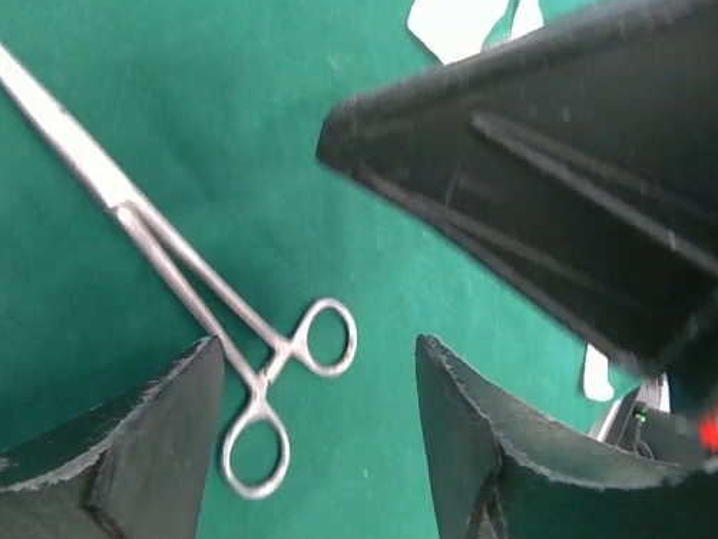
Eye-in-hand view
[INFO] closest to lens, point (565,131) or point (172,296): point (565,131)
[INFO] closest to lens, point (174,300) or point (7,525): point (7,525)
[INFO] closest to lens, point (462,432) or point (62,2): point (462,432)
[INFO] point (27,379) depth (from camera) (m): 0.120
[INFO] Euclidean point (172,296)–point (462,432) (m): 0.086
